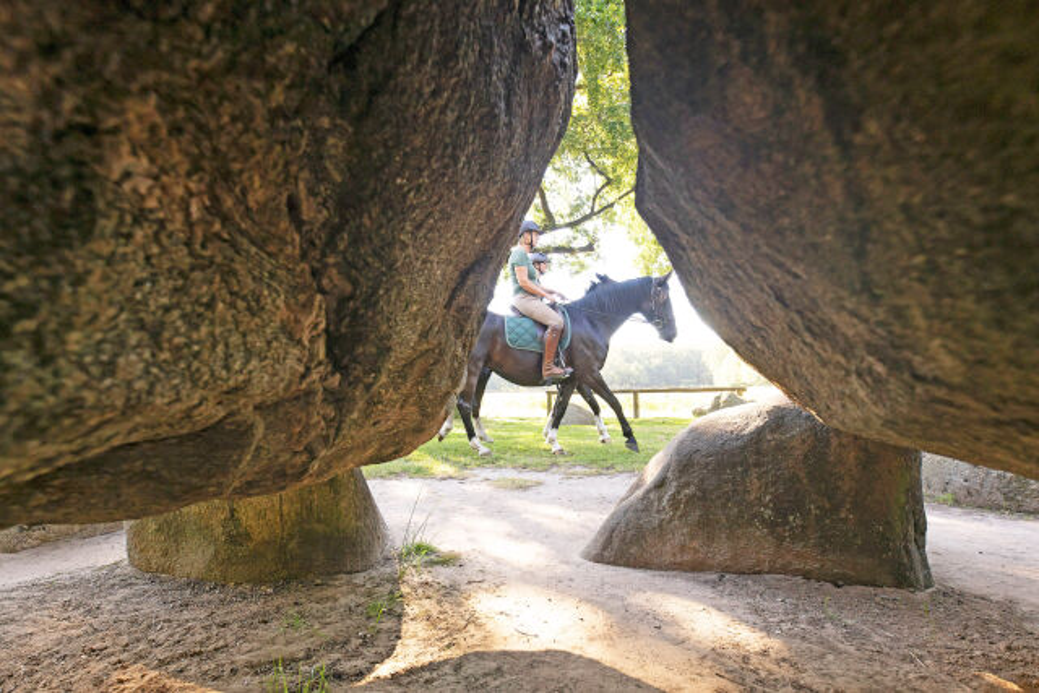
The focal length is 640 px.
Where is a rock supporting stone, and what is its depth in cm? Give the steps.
Location: (775, 503)
Edge pixels: (622, 500), (921, 507)
Size in pixels = √((921 − 622)² + (507 − 500)²) = 299 px
True size ≈ 132.2 cm
Depth = focal length × true size / size in pixels = 640 × 132.2 / 299 = 283.0 cm
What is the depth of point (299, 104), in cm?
174.0
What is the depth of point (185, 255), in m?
1.690
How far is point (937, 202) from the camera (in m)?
1.673
